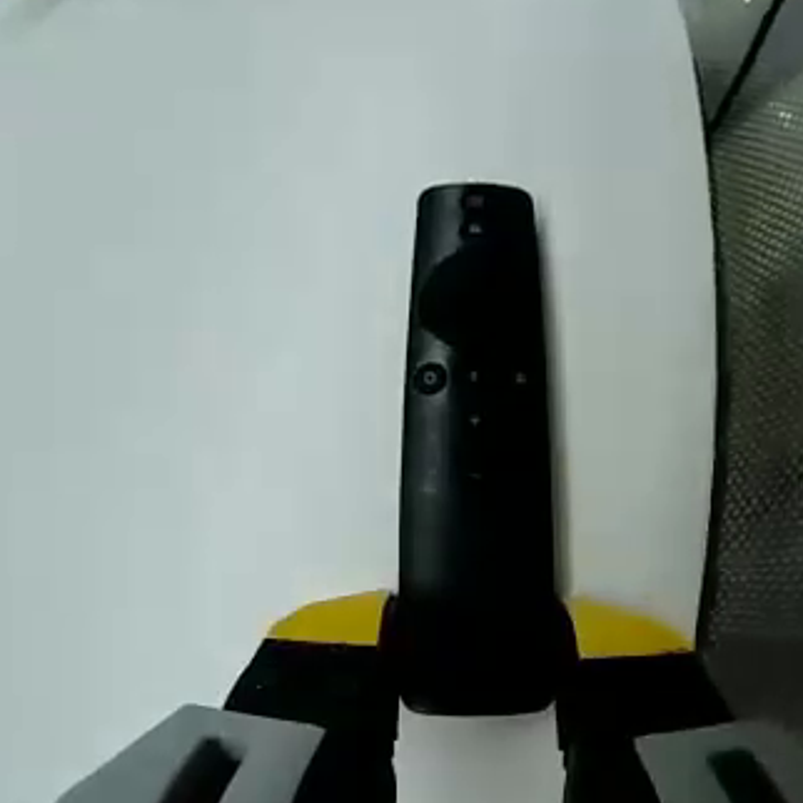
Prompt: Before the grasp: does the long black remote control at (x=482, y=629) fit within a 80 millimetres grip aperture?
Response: Yes.

